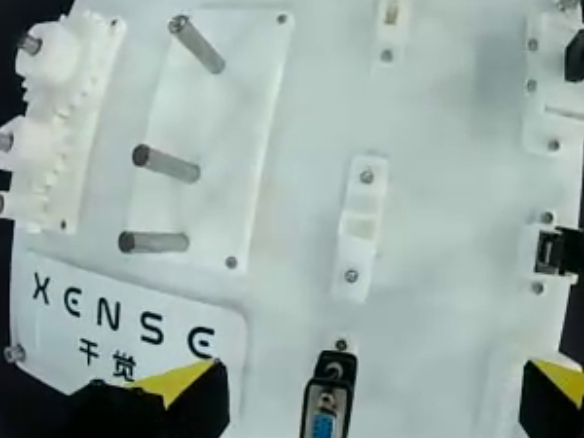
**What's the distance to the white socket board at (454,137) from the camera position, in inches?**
6.3

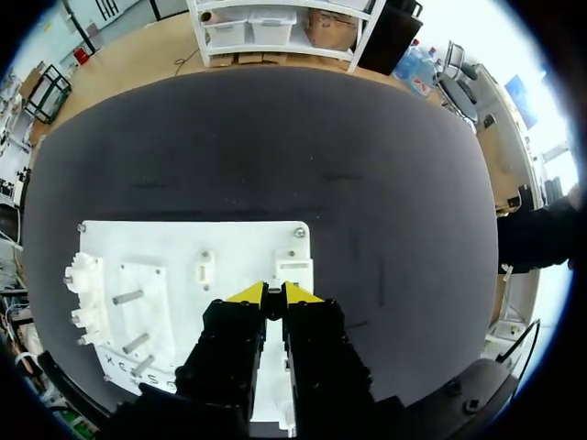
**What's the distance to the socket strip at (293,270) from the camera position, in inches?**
5.8

